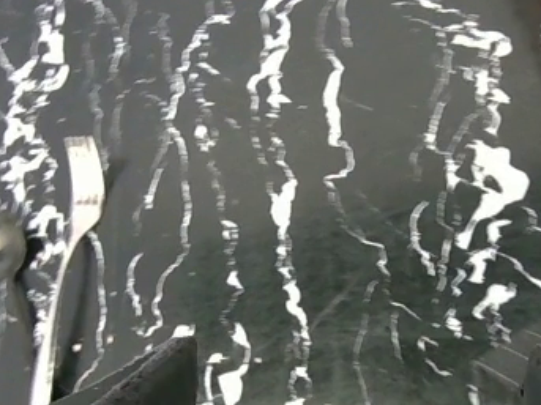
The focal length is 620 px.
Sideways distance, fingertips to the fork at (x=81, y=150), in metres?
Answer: 0.190 metres left.
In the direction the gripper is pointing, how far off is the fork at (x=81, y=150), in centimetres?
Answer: It's 25.9 centimetres.
